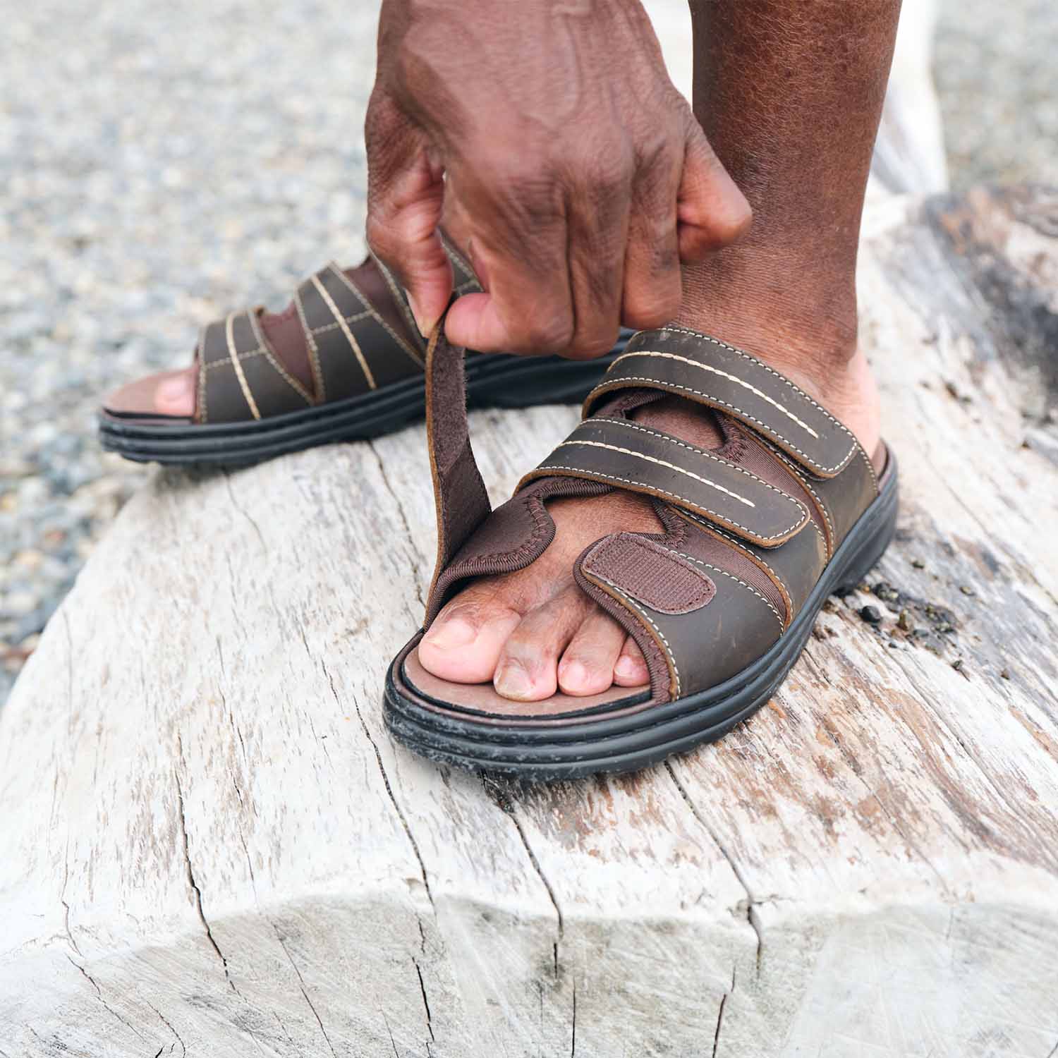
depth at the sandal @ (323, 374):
777mm
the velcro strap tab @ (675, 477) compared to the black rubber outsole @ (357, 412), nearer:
the velcro strap tab
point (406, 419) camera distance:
803mm
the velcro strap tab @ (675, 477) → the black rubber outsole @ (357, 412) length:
240mm
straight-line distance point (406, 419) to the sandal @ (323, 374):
50mm
